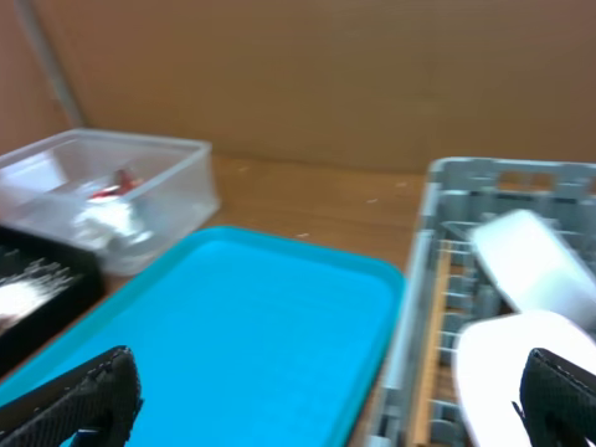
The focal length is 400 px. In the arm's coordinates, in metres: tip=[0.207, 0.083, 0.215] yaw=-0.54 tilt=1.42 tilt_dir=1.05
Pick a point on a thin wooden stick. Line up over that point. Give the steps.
Thin wooden stick: pixel (421, 409)
Where the gripper would land: below the image
Gap right in the image: about 0.053 m
Gap up in the image: about 0.114 m
Image right, in the arm's axes = (cos(yaw), sin(yaw)) = (cos(-0.54), sin(-0.54)) = (0.858, -0.514)
Image up, in the arm's axes = (-sin(yaw), cos(yaw)) = (0.514, 0.858)
Move = gap right * image right + gap up * image up = 0.053 * (0.858, -0.514) + 0.114 * (0.514, 0.858) = (0.104, 0.071) m
Target = tip + move = (0.207, 0.083) + (0.104, 0.071) = (0.311, 0.154) m
Length of the move = sqrt(0.104^2 + 0.071^2) = 0.126 m
Lined up before moving (within 0.02 m)? 0.126 >= 0.02, so no
